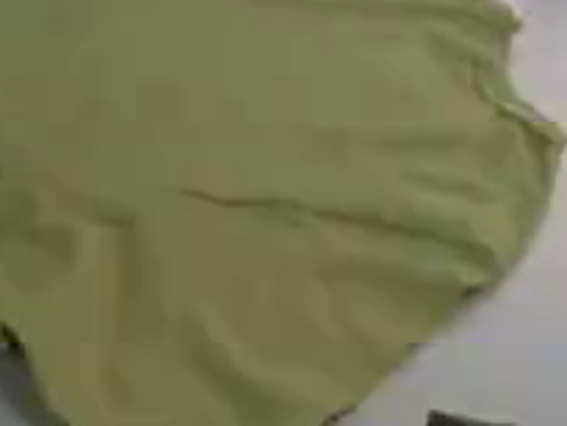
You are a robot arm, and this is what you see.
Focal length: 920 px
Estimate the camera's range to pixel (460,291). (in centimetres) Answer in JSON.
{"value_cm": 31.8}
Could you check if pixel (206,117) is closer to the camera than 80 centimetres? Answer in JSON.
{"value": true}
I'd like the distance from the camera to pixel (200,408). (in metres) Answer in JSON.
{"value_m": 0.256}
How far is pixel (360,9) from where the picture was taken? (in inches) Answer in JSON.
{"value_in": 21.0}
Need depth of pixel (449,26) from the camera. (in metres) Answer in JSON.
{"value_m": 0.526}
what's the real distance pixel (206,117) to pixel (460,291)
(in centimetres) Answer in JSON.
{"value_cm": 14.0}
